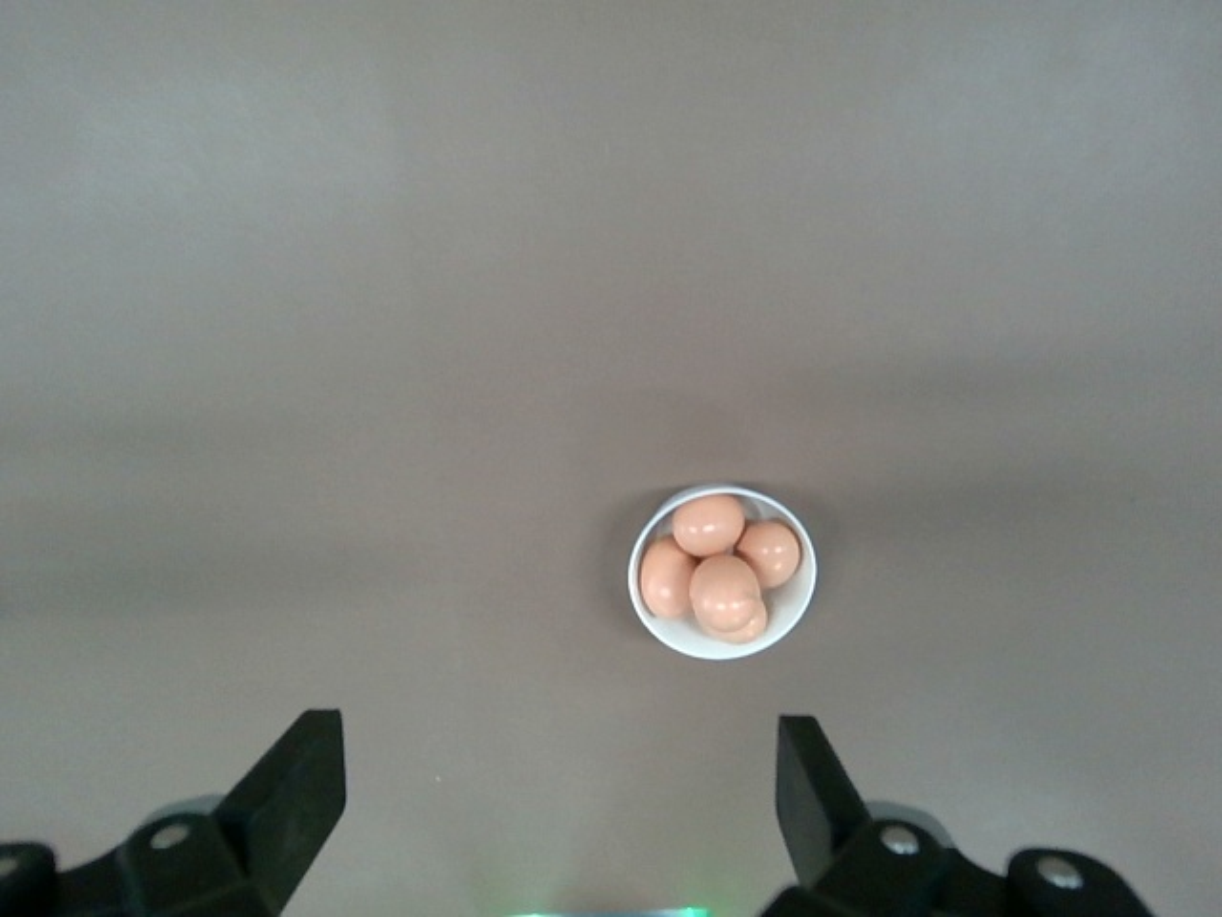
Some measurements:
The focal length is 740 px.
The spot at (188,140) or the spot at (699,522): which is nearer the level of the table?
The spot at (188,140)
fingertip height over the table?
~33.4 centimeters
